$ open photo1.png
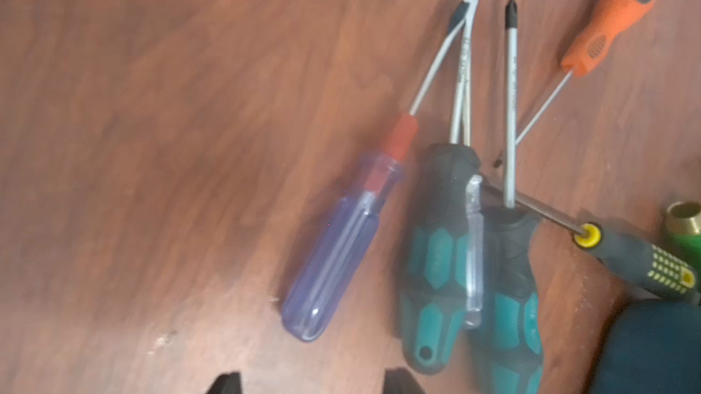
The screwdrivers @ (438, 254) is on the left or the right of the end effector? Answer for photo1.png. right
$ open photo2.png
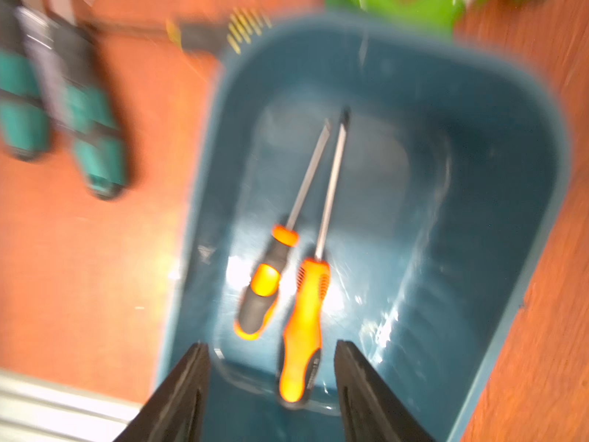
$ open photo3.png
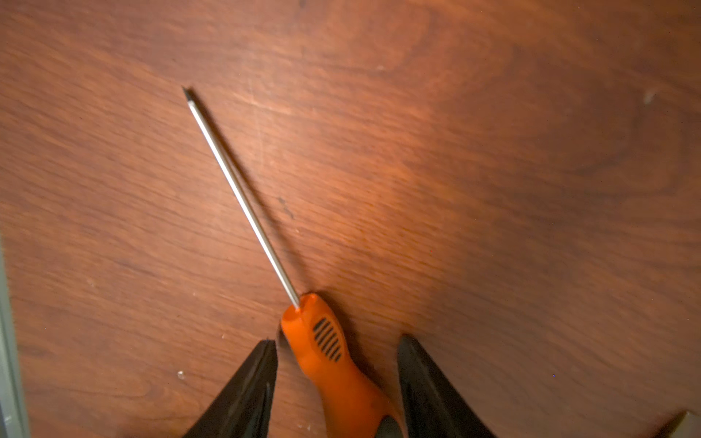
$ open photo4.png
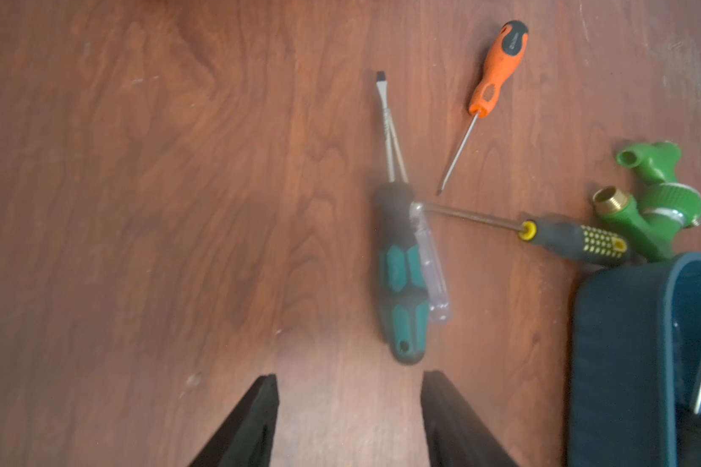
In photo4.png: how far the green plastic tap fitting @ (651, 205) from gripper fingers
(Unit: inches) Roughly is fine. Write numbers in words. fourteen inches
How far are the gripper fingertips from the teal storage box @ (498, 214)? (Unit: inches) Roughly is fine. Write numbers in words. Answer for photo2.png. five inches
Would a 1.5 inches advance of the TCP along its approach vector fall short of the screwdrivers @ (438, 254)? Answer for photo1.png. yes
